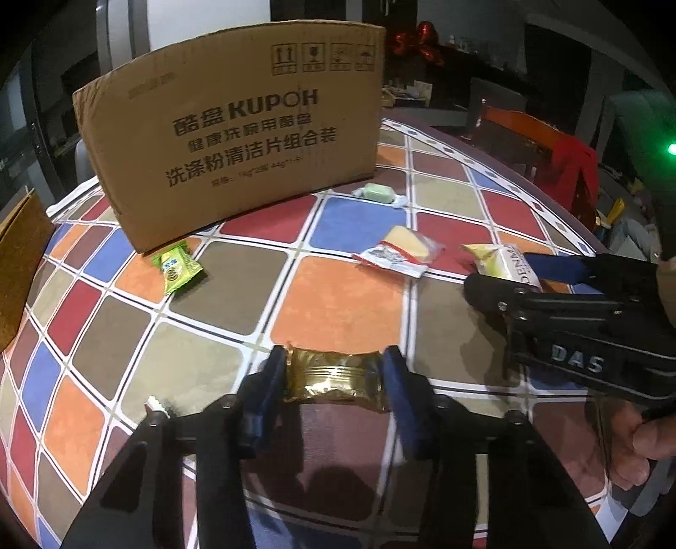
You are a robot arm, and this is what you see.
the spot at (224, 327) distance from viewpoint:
0.14 m
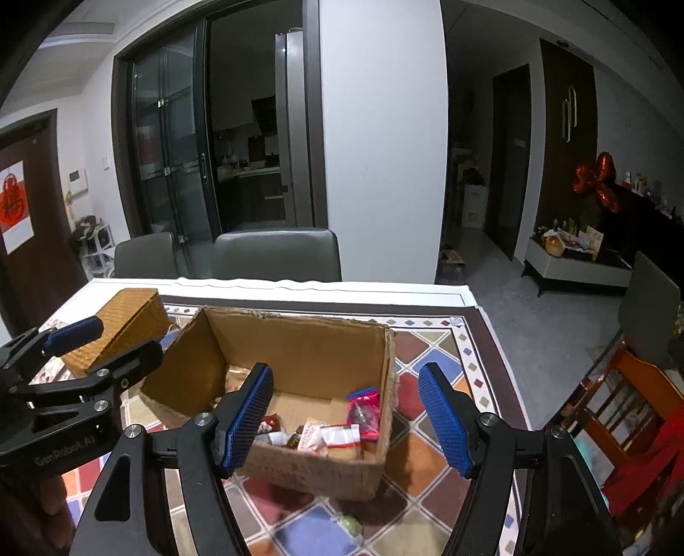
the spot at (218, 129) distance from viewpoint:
2.86 m
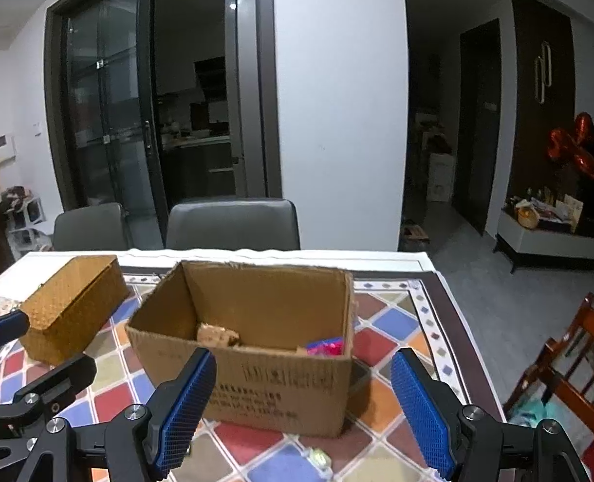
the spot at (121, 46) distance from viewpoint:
1.26 m
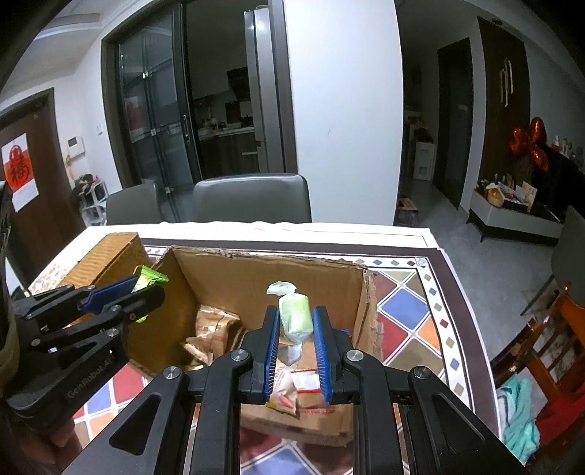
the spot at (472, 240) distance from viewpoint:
1.62 m
